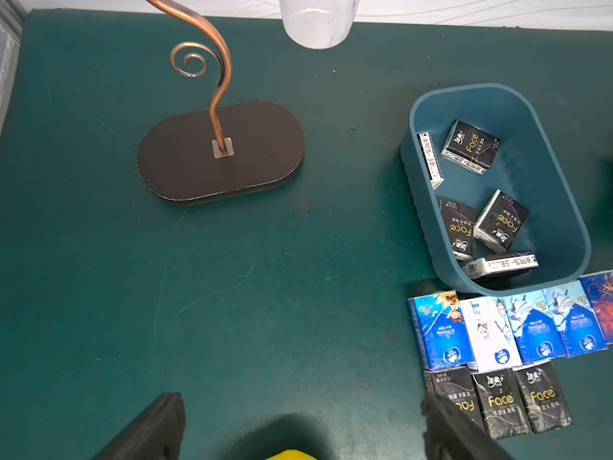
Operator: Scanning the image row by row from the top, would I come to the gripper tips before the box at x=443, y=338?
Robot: no
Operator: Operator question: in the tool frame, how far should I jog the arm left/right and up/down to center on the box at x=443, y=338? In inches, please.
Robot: 6.0 to the right, then 5.3 down
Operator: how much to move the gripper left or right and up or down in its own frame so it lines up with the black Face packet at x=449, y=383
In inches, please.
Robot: 6.2 to the right, then 6.7 down
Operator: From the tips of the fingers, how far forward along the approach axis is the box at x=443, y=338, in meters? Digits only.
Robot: 0.178
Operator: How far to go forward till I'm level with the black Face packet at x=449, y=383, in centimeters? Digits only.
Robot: 15.3
